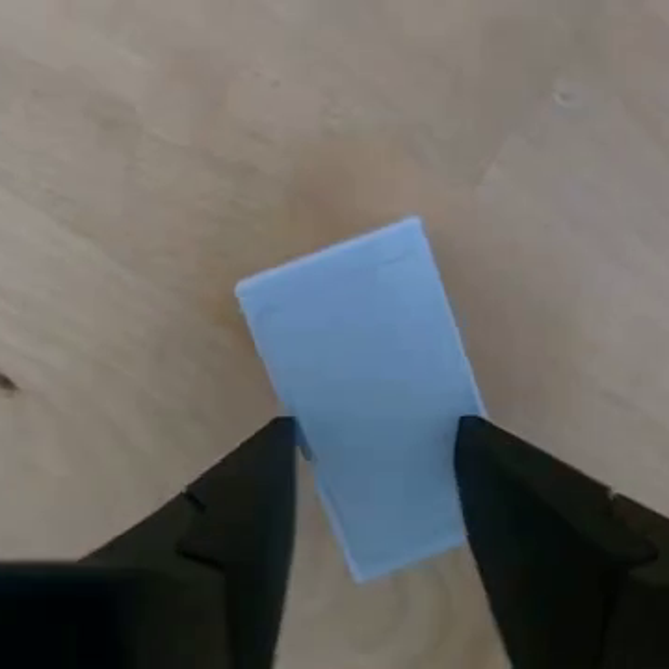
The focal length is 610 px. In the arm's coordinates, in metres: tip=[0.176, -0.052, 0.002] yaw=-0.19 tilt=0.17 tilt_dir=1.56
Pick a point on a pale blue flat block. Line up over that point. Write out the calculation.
Pale blue flat block: pixel (367, 389)
Spot straight below the gripper: (375, 441)
Gap right in the picture ≈ -0.002 m
Gap up in the picture ≈ 0.012 m
Picture right, in the arm's axes = (cos(yaw), sin(yaw)) = (cos(-0.19), sin(-0.19)) = (0.982, -0.189)
Picture up, in the arm's axes = (-sin(yaw), cos(yaw)) = (0.189, 0.982)
Move = gap right × picture right + gap up × picture up = -0.002 × (0.982, -0.189) + 0.012 × (0.189, 0.982) = (0.000, 0.012) m
Target = tip + move = (0.176, -0.052) + (0.000, 0.012) = (0.176, -0.040) m
Distance to move = √(0.000² + 0.012²) = 0.012 m
Already lined up (within 0.02 m)? 0.012 < 0.02, so yes
